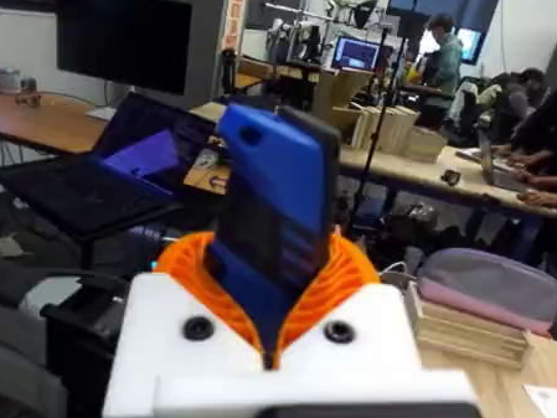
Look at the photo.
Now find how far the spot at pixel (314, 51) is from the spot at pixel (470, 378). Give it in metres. Just about 3.63 meters.
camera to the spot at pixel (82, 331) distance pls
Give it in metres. 0.32 meters or so.
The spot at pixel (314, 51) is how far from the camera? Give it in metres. Estimated at 3.97 meters.
